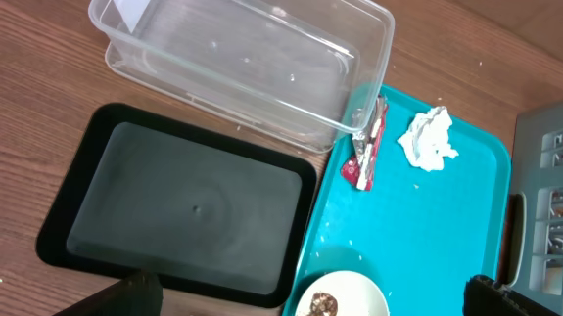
Give the lateral move that would center the gripper on the small white bowl at [355, 292]. Use a full sentence.
=> Compared with the fingertips, the small white bowl at [355, 292] sits off to the side by 5.4 cm right.
How much distance separates the camera from the small white bowl at [355, 292]? Use a full sentence.
=> Looking through the camera, the small white bowl at [355, 292] is about 41.1 cm away.
